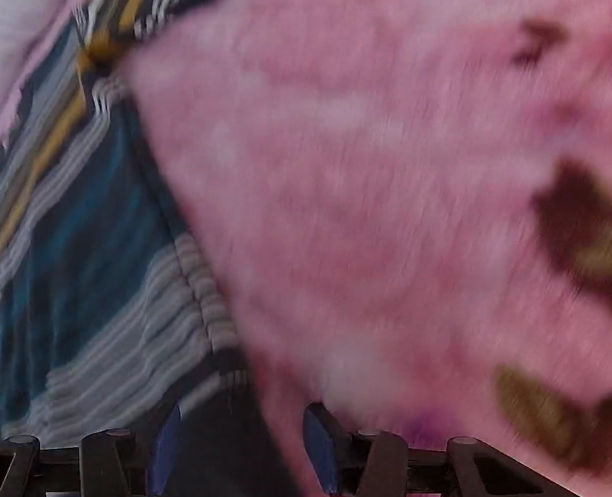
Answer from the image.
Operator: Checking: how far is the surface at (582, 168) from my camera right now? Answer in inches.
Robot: I'd estimate 5.1 in.
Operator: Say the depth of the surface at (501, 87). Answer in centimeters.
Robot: Approximately 15.0 cm.
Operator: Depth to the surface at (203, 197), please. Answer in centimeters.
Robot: 22.5 cm or so.
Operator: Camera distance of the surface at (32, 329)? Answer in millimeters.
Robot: Looks like 293 mm.
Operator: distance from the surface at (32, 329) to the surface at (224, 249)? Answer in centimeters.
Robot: It comes to 20.4 cm.
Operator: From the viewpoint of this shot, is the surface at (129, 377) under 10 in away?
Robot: Yes
